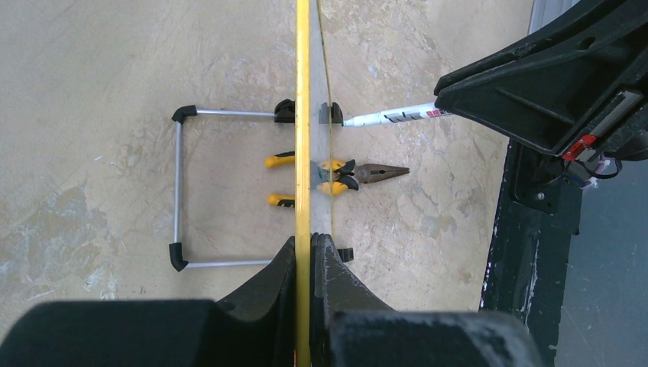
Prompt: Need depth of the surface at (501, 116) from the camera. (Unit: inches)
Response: ~8.1 in

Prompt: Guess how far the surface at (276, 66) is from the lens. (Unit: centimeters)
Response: ~36.2 cm

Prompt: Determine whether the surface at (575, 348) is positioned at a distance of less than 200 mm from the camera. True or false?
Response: false

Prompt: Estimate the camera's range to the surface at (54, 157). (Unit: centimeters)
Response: ~29.2 cm

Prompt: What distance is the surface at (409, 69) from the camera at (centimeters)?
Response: ~40.8 cm

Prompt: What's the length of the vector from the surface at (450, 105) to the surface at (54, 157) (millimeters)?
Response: ~336 mm

